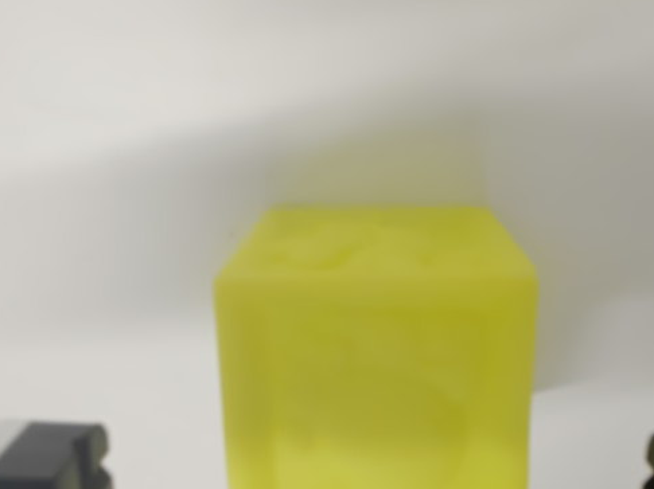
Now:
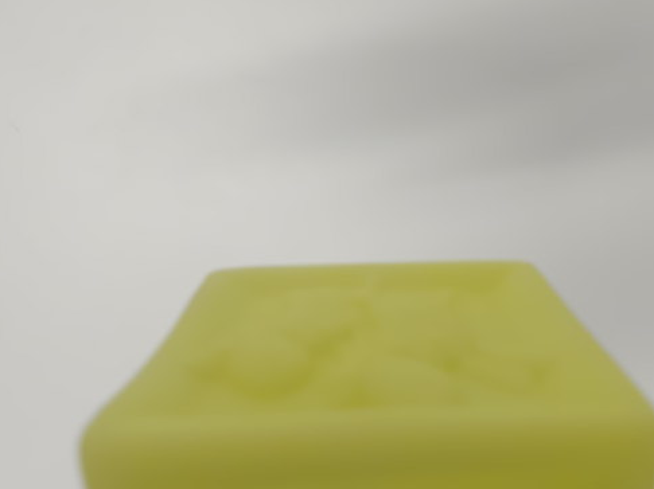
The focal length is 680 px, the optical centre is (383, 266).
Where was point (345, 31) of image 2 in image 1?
[278, 12]
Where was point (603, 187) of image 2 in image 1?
out of view
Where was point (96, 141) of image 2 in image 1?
out of view
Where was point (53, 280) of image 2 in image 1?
out of view
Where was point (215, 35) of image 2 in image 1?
out of view
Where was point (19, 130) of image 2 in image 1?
out of view
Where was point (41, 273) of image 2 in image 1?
out of view
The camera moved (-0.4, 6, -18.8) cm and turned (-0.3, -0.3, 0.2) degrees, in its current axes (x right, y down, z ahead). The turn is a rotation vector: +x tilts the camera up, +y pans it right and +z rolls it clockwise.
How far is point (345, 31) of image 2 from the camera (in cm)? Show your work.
Match in image 1: (278, 12)
Lens distortion: small
With the camera's turn undone = (278, 12) rotated by (0.3, 0.3, -0.2) degrees = (281, 9)
Parallax in x = 281 - 345 = -64 px
Pixels from centre = 281 - 383 = -102 px
Depth = (focal length · move right - pixels from centre · move ahead) / parallax = (680 · (-0.4) - (-102) · (-18.8)) / (-64) = (-272 - 1917.6) / (-64) = -2189.6 / (-64) = 34.2 cm
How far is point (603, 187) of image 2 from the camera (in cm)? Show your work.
Match in image 1: out of view, so can't triangulate
Estimated depth ≈ 35.5 cm
